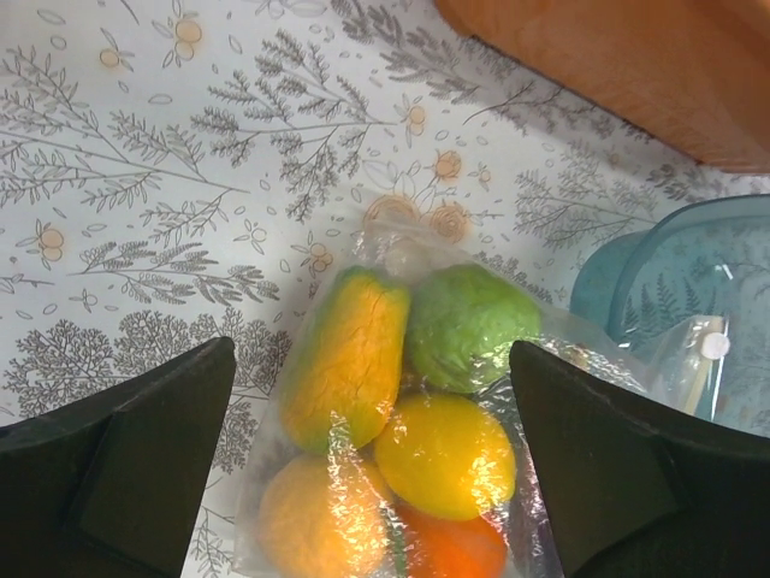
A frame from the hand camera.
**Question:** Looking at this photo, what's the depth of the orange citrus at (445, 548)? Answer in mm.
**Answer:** ~271 mm

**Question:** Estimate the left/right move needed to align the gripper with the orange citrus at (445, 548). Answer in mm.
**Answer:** 42 mm to the right

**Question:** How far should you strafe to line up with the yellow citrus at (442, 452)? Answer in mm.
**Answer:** 36 mm to the right

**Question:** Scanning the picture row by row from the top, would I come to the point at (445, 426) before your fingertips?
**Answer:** no

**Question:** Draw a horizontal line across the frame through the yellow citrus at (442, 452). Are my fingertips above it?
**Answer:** yes

